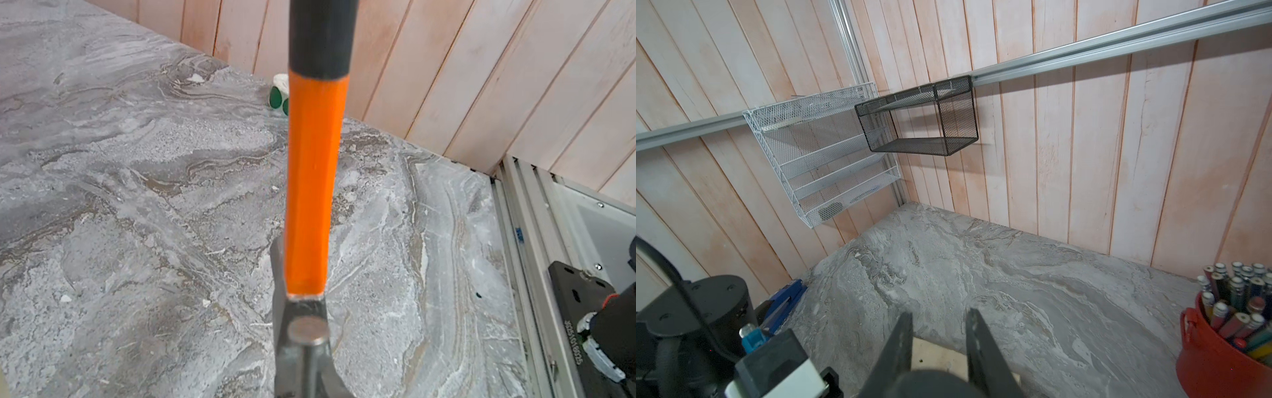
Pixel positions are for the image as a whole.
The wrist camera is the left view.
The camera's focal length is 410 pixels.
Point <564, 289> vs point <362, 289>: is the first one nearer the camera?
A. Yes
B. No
B
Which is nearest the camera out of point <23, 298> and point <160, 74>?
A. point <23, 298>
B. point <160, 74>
A
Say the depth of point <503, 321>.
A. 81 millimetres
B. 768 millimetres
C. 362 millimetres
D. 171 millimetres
C
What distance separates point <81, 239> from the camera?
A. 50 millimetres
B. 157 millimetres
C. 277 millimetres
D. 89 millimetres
C
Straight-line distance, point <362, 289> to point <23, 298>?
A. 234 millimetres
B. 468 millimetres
A
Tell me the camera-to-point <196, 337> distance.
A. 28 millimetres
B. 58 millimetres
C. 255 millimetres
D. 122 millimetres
C
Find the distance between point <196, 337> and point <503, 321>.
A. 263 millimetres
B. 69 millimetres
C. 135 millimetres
A
